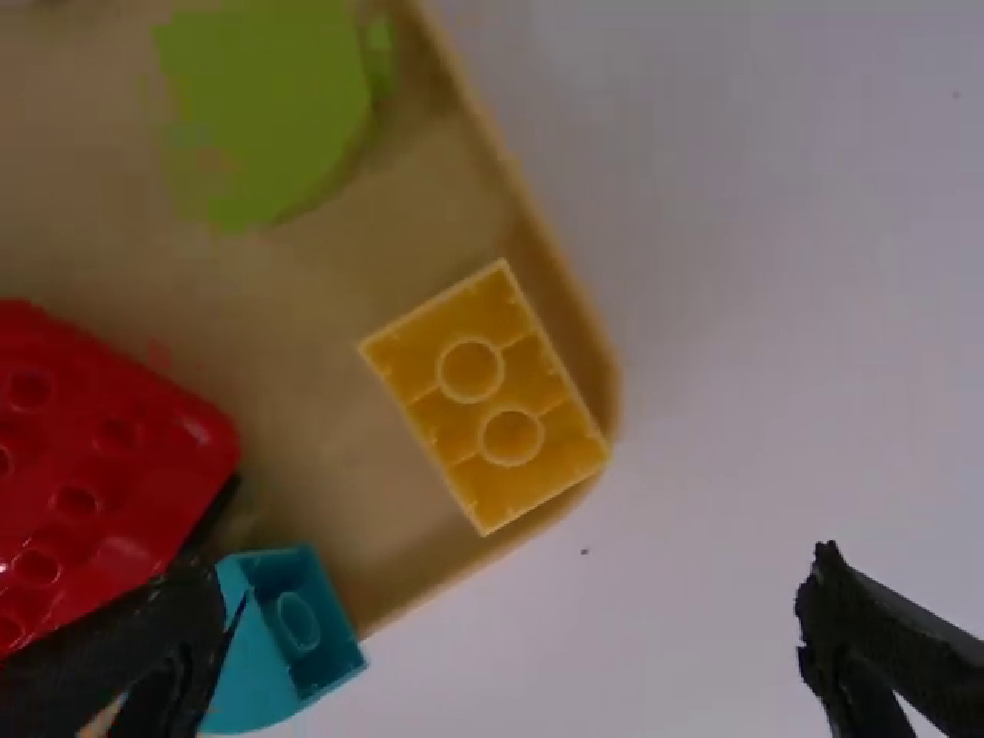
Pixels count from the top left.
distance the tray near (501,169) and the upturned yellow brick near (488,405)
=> Approx. 2.0 in
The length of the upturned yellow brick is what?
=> Approx. 1.9 in
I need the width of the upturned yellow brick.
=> Approx. 1.3 in
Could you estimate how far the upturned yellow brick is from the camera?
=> Approx. 4.8 in
